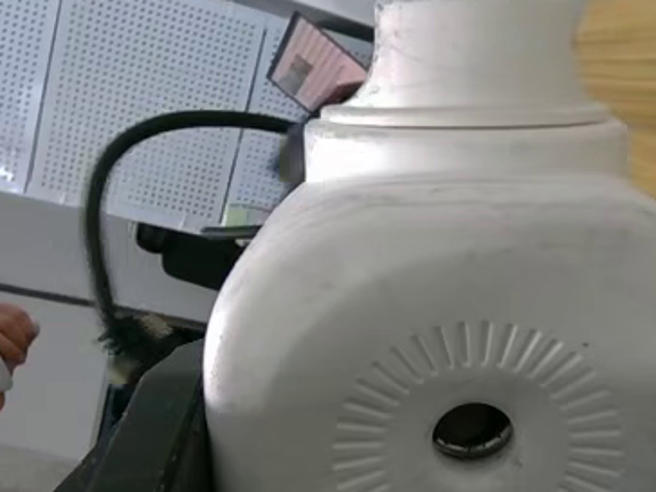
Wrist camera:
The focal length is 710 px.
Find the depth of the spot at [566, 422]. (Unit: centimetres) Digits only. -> 6.8
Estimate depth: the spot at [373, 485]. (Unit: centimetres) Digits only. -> 7.1
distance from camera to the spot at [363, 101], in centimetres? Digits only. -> 7.8
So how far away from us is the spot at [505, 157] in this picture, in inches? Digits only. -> 2.7
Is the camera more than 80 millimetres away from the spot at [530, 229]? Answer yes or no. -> No
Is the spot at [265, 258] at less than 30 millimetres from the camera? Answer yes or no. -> No
